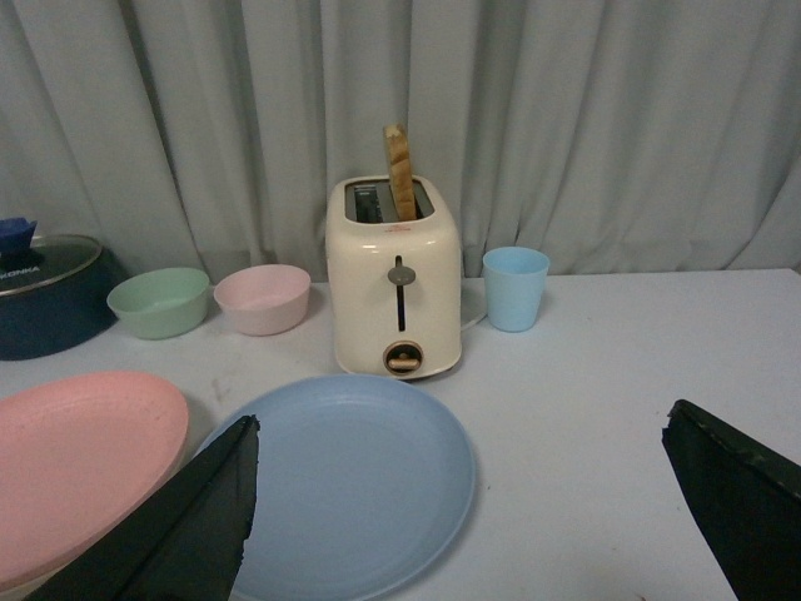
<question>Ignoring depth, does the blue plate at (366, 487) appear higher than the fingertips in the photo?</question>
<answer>No.</answer>
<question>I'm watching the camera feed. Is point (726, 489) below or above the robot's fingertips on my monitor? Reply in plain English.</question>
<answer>Point (726, 489) appears below the robot's fingertips in the image.</answer>
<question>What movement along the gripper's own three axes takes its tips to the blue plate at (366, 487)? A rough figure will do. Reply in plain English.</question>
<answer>37 mm to the left, 256 mm down and 197 mm forward in the hand's frame.</answer>
